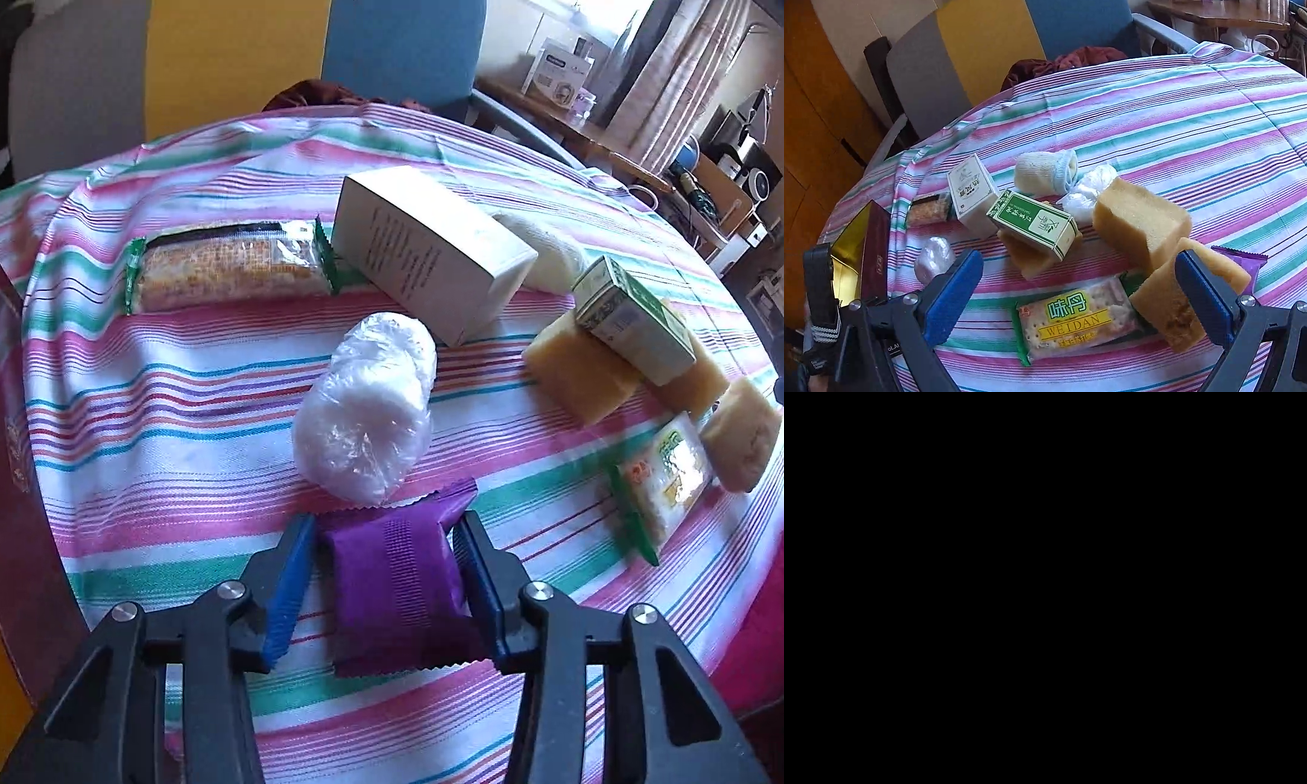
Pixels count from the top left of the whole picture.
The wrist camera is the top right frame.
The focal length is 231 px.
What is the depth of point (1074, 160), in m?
0.27
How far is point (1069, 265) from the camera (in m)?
0.21
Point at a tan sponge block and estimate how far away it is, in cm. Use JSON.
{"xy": [1173, 306], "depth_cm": 12.4}
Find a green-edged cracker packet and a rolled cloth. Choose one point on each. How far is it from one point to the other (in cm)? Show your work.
Green-edged cracker packet: at (1079, 317), depth ~ 15.9 cm
Rolled cloth: at (1042, 171), depth ~ 24.8 cm
Gap in the image plane ~ 12.5 cm
Depth gap = 24.8 - 15.9 = 8.9 cm
Distance = sqrt(gap in the image plane**2 + depth gap**2) = sqrt(12.5**2 + 8.9**2) = 15.3 cm
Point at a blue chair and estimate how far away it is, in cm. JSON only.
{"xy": [1072, 2], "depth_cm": 68.1}
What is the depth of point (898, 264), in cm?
25.6
